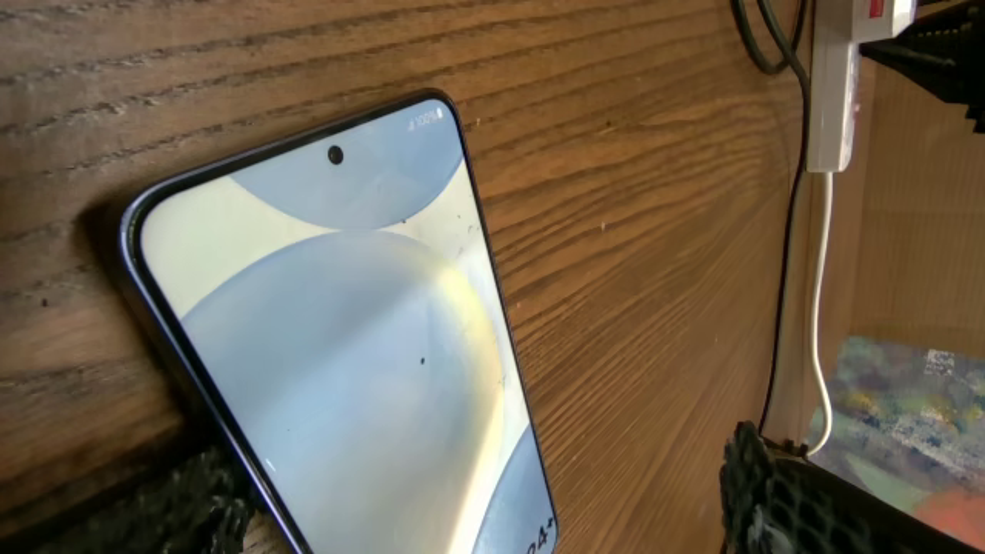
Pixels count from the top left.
The alignment correction needed for the phone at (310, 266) in the gripper frame is 35 mm left and 32 mm up.
